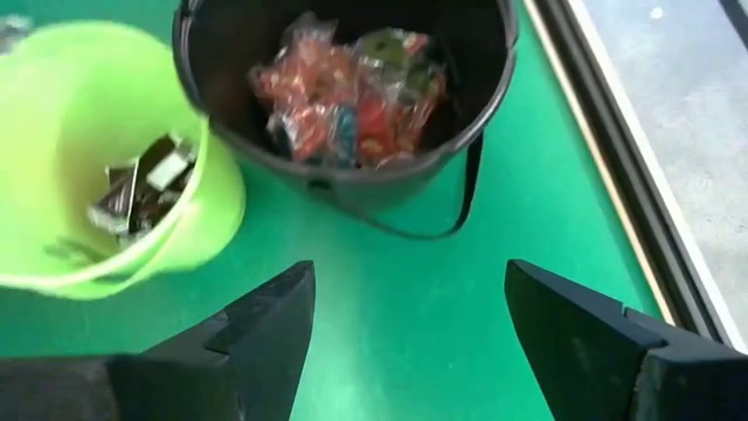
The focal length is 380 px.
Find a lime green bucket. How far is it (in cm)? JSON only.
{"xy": [91, 97], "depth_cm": 25.0}
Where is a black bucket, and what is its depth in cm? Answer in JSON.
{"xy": [227, 29], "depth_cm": 23.1}
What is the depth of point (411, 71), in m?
0.277
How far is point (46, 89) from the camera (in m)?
0.232
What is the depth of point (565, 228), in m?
0.307
